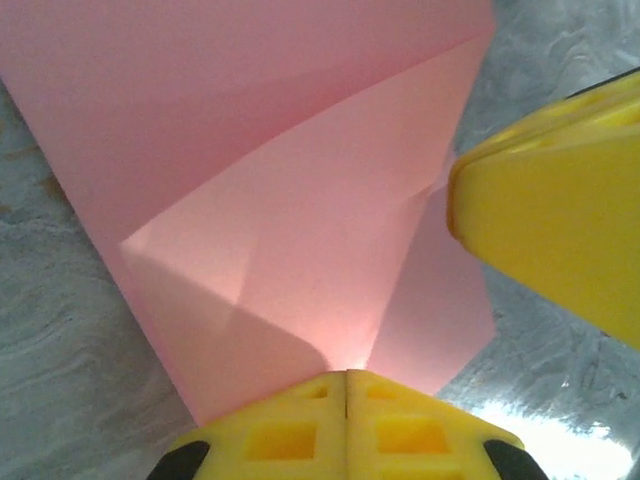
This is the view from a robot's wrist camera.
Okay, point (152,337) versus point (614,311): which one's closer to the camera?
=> point (614,311)
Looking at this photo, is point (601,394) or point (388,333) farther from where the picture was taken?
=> point (601,394)
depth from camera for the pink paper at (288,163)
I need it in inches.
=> 4 in
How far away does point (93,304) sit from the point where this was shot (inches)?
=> 3 in
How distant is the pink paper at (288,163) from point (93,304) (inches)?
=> 2 in
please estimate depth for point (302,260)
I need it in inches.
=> 4 in
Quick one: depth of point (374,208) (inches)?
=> 5 in
